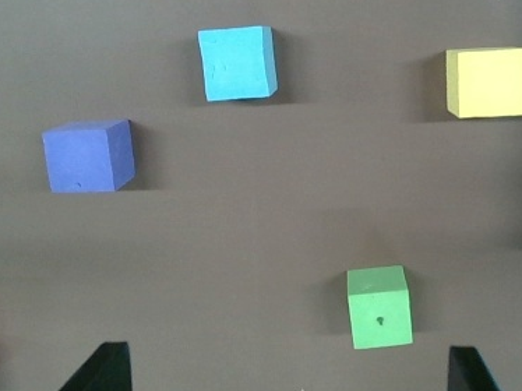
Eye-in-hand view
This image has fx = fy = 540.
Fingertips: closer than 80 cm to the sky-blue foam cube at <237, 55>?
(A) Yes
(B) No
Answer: A
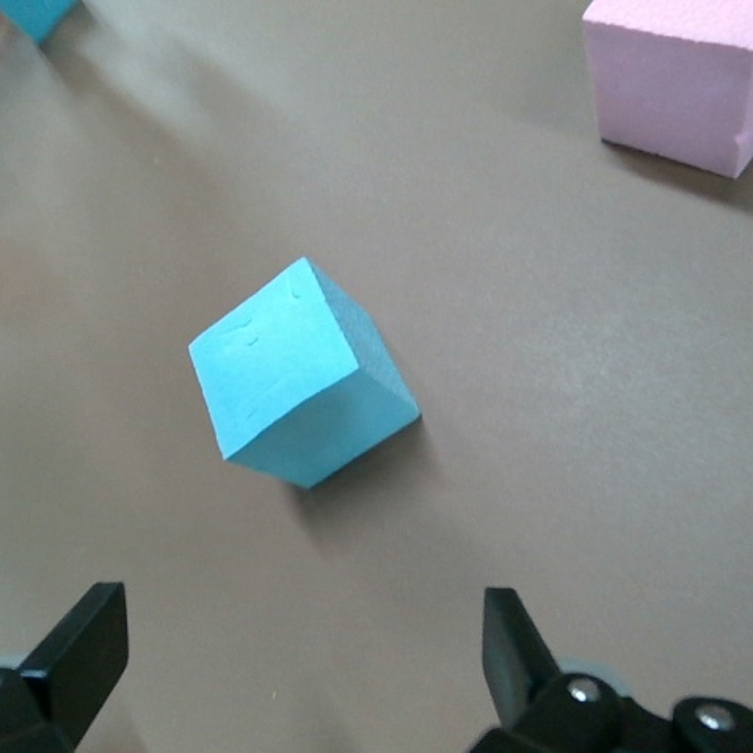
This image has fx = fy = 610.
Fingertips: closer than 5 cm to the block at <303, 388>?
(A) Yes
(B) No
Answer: B
